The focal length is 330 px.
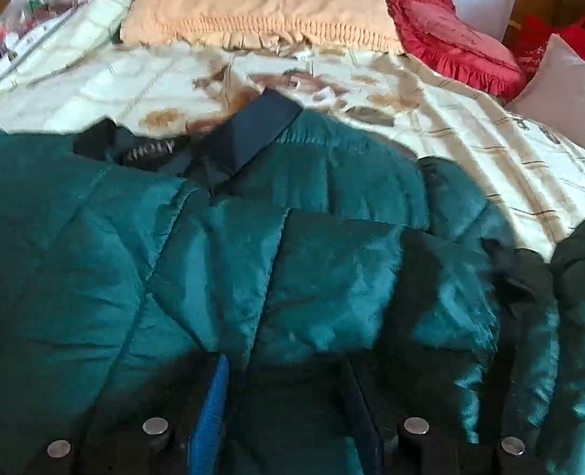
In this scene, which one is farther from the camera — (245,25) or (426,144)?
(245,25)

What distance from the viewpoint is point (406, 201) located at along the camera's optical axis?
0.16 metres

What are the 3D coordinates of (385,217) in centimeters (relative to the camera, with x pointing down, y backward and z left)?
(-1.0, -15.4, -4.4)

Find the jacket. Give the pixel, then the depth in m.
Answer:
(60,247), 0.105 m

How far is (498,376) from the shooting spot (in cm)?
10.7

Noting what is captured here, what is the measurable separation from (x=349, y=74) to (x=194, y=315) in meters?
0.41

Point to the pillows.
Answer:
(265, 9)

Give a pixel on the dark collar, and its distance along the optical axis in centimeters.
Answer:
(254, 133), 17.5 centimeters

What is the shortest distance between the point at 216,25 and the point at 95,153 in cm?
61.8

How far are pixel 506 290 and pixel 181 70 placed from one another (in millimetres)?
431

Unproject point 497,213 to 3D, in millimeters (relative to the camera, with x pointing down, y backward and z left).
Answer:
(-18, -171, -121)

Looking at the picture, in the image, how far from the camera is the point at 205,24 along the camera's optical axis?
63.3cm

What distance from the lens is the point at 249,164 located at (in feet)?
0.55

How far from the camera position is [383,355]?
10.8cm

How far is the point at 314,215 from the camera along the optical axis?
13.2 cm

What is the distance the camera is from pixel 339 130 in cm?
19.3

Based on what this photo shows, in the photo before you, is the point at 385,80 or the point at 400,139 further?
the point at 385,80

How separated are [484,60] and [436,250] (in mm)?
737

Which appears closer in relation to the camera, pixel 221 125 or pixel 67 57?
pixel 221 125

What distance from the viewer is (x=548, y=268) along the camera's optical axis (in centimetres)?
13.8
